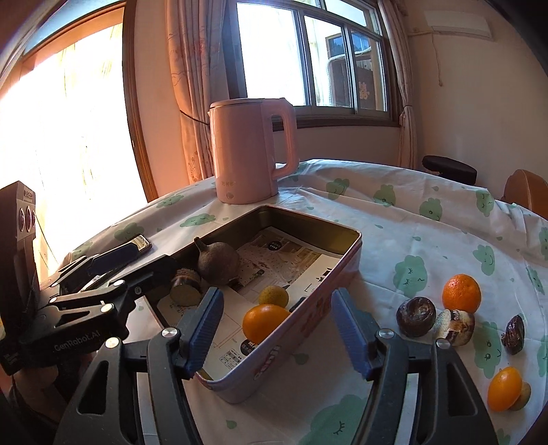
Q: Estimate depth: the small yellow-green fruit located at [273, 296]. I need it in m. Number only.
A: 0.179
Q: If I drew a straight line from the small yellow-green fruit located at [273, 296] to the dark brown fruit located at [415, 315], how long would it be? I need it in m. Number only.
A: 0.127
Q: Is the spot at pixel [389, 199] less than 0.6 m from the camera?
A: yes
